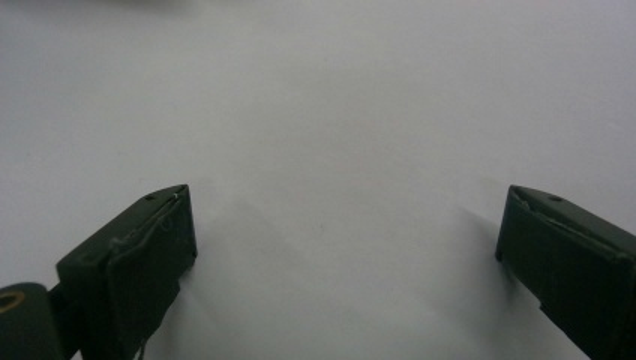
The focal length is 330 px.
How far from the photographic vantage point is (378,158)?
114mm

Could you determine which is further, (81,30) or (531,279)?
(81,30)

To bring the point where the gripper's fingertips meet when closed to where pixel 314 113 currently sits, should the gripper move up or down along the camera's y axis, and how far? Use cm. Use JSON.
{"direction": "up", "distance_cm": 3.2}

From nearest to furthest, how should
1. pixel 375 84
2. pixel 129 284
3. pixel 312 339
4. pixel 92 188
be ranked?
pixel 129 284
pixel 312 339
pixel 92 188
pixel 375 84

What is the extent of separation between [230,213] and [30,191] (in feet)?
0.23

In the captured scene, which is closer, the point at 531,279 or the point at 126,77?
the point at 531,279

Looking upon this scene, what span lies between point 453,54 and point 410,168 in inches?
2.39

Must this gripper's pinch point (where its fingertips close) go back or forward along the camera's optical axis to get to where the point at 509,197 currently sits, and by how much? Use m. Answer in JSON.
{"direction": "back", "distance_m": 0.032}

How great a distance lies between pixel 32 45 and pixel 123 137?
7.1cm

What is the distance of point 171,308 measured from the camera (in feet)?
0.30

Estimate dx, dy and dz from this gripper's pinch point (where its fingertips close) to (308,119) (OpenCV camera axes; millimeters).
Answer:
(-12, -29, 10)

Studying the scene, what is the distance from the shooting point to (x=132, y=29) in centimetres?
14.5

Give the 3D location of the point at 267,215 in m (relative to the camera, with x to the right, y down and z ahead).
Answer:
(-0.016, 0.011, 0.105)

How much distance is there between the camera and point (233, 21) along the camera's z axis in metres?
0.15

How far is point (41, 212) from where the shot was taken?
105 mm

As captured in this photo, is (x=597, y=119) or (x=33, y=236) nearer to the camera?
(x=33, y=236)

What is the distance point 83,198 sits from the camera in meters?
0.11

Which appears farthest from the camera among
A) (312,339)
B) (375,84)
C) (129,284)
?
(375,84)

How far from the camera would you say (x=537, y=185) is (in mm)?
110

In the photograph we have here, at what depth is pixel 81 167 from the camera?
0.11 metres

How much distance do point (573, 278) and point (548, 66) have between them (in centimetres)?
10.7

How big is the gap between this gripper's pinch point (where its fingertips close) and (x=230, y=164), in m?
0.04

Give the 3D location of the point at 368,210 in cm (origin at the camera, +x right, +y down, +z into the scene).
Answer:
(1.6, 1.0, 10.6)

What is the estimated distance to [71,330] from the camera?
0.05 meters

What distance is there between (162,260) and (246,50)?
99 millimetres

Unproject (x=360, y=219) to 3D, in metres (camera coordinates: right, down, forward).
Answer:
(0.014, 0.013, 0.104)

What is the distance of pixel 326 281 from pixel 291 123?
0.190 ft
